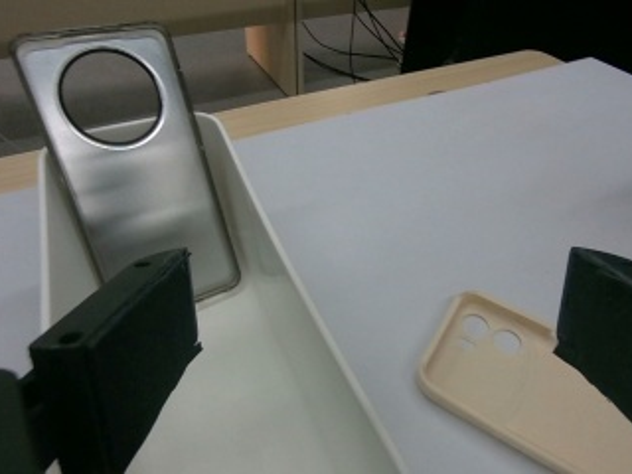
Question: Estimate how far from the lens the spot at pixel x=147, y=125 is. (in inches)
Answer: The spot at pixel x=147, y=125 sits about 10.3 inches away.

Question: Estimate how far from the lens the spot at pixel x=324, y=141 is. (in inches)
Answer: The spot at pixel x=324, y=141 sits about 16.7 inches away.

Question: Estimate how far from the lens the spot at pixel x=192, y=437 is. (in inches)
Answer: The spot at pixel x=192, y=437 sits about 8.8 inches away.

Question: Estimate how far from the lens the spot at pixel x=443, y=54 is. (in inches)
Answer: The spot at pixel x=443, y=54 sits about 60.1 inches away.

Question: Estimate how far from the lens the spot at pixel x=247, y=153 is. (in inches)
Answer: The spot at pixel x=247, y=153 sits about 16.1 inches away.

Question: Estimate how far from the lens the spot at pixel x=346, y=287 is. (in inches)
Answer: The spot at pixel x=346, y=287 sits about 11.6 inches away.

